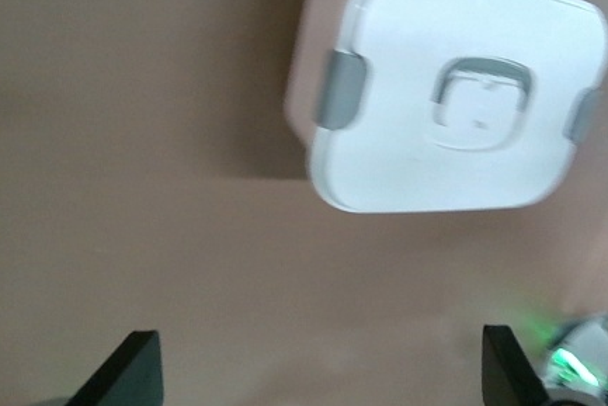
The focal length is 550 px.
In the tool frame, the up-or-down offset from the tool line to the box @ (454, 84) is 7.6 centimeters up.
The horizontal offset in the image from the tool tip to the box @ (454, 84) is 9.9 centimeters to the right.
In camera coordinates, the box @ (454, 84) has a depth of 51.4 centimeters.
